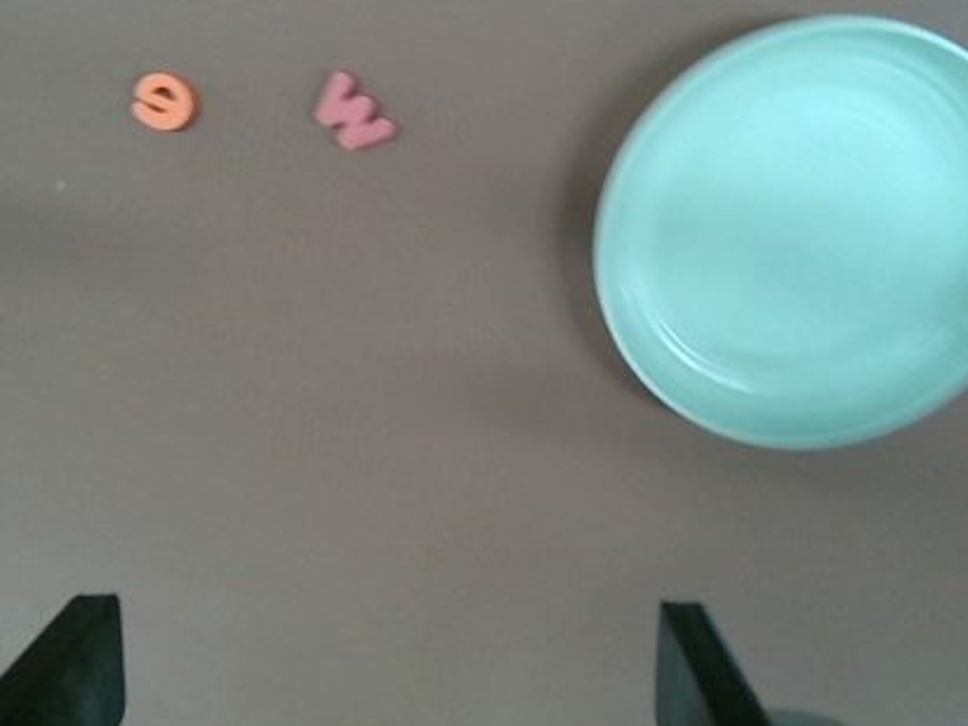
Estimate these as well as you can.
(1) Which way should you move, and how far in each direction, so you point directly at the green plate @ column 823, row 227? No need to be exact.
Solution: 18 centimeters to the right, then 6 centimeters up
(2) Distance from the jaw tips to the green plate @ column 823, row 227 along the approach axis? No need to be exact.
Solution: 27 centimeters
